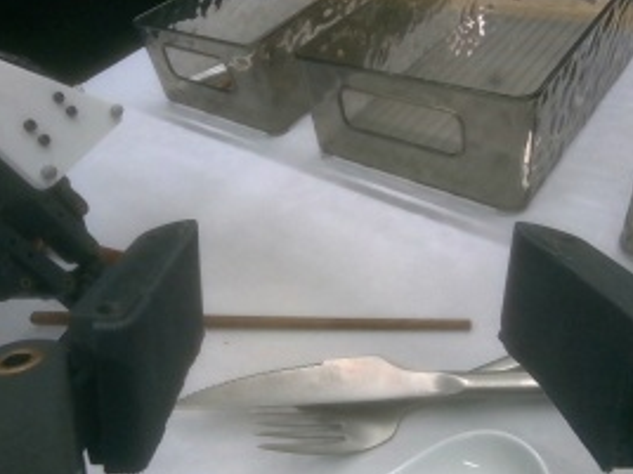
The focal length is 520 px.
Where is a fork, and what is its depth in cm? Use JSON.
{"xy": [334, 428], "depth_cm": 21.9}
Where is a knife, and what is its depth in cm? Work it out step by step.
Position in the image: (353, 378)
Edge pixels: (355, 357), (358, 401)
Apparent span = sqrt((358 - 355)^2 + (401 - 357)^2) = 44 px
Real span ≈ 1.9 cm
Distance = focal length * real span / apparent span = 520 * 1.9 / 44 = 22.5 cm
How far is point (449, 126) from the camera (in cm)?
30.6
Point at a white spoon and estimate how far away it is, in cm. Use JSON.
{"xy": [483, 465], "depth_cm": 18.6}
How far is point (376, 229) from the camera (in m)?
0.305
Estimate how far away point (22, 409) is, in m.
0.056
